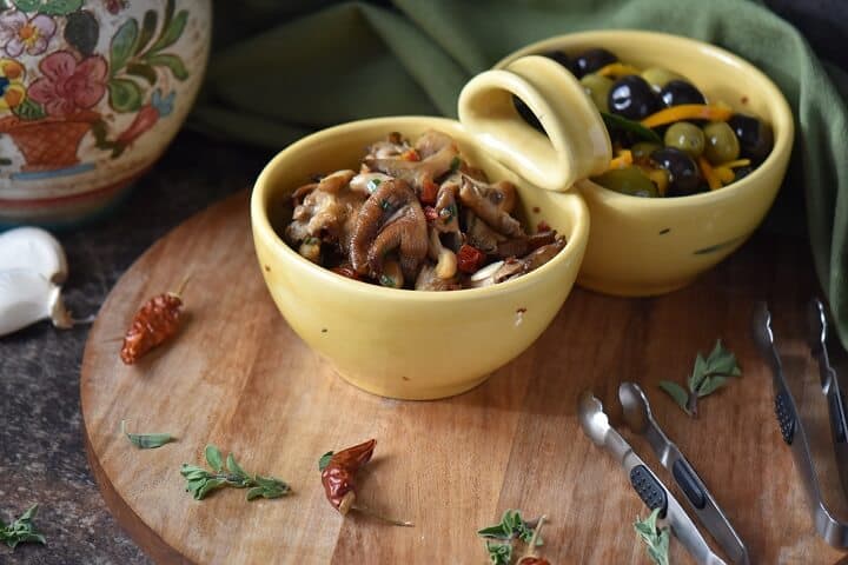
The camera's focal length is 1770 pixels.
What is the longest dimension of the green olive seen at 628,181? Use mm. Digits only.
Answer:
24
How wide is the black olive seen at 633,98, so I know how far to open the claw? Use mm. Digits only.
Answer:
19
real length of the oregano sprig seen at 230,478? Use mm. Digits only.
Answer:
37
